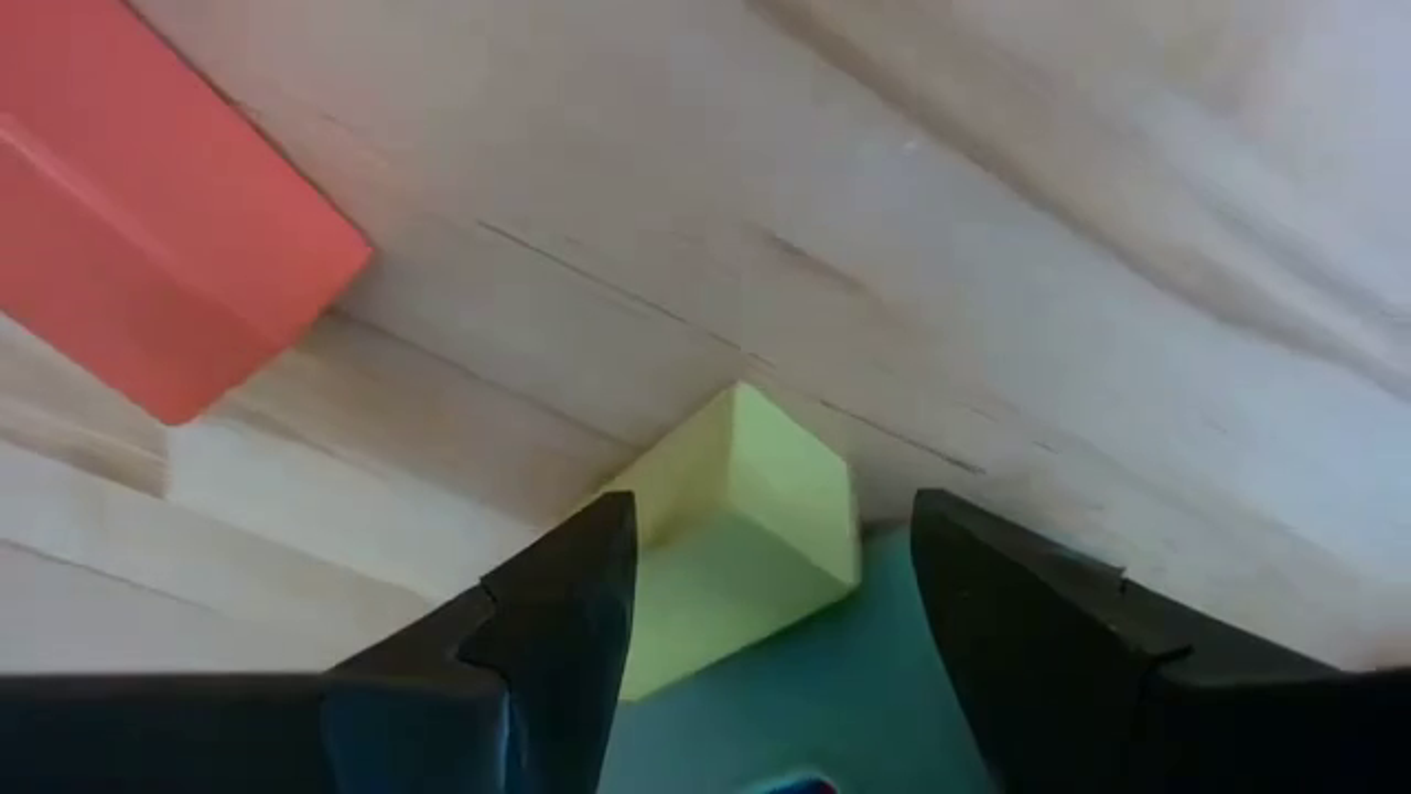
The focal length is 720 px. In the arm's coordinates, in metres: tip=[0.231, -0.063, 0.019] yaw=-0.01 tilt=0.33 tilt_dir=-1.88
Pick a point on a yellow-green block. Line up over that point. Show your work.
Yellow-green block: pixel (746, 514)
Spot straight below the gripper: (783, 508)
Error right in the image ≈ -0.006 m
Error up in the image ≈ 0.003 m
Image right, in the arm's axes = (cos(yaw), sin(yaw)) = (cos(-0.01), sin(-0.01)) = (1.000, -0.010)
Image up, in the arm's axes = (-sin(yaw), cos(yaw)) = (0.010, 1.000)
Move = error right × image right + error up × image up = -0.006 × (1.000, -0.010) + 0.003 × (0.010, 1.000) = (-0.006, 0.003) m
Goal = tip + move = (0.231, -0.063) + (-0.006, 0.003) = (0.225, -0.060) m
Length of the move = √((-0.006)² + 0.003²) = 0.007 m
Lined up to begin with (within 0.02 m)? 0.007 < 0.02, so yes
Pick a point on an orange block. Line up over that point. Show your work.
Orange block: pixel (179, 252)
Spot straight below the gripper: (783, 508)
Error right in the image ≈ -0.078 m
Error up in the image ≈ 0.042 m
Image right, in the arm's axes = (cos(yaw), sin(yaw)) = (cos(-0.01), sin(-0.01)) = (1.000, -0.010)
Image up, in the arm's axes = (-sin(yaw), cos(yaw)) = (0.010, 1.000)
Move = error right × image right + error up × image up = -0.078 × (1.000, -0.010) + 0.042 × (0.010, 1.000) = (-0.078, 0.043) m
Goal = tip + move = (0.231, -0.063) + (-0.078, 0.043) = (0.153, -0.020) m
Length of the move = √((-0.078)² + 0.043²) = 0.089 m
Lined up to begin with (within 0.02 m)? 0.089 ≥ 0.02, so no
